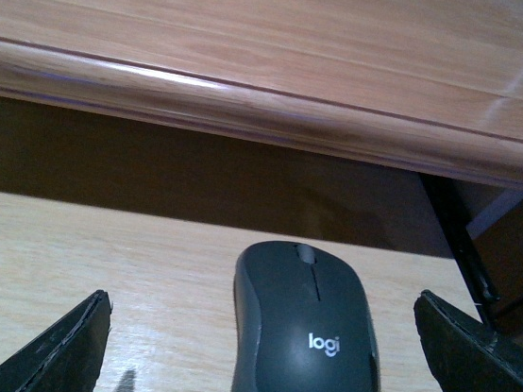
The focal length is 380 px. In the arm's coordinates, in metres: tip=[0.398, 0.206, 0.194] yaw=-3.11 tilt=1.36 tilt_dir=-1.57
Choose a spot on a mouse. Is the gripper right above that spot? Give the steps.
Mouse: pixel (307, 345)
Going straight down, the gripper lands at: (230, 384)
Gap right in the image ≈ 0.024 m
Gap up in the image ≈ 0.008 m
Image right, in the arm's axes = (cos(yaw), sin(yaw)) = (cos(-3.11), sin(-3.11)) = (-1.000, -0.032)
Image up, in the arm's axes = (-sin(yaw), cos(yaw)) = (0.032, -1.000)
Move = gap right · image right + gap up · image up = 0.024 · (-1.000, -0.032) + 0.008 · (0.032, -1.000) = (-0.024, -0.009) m
Goal = tip + move = (0.398, 0.206) + (-0.024, -0.009) = (0.374, 0.197) m
Distance to move = √((-0.024)² + (-0.009)²) = 0.026 m
Lined up (within 0.02 m)? 0.026 ≥ 0.02, so no
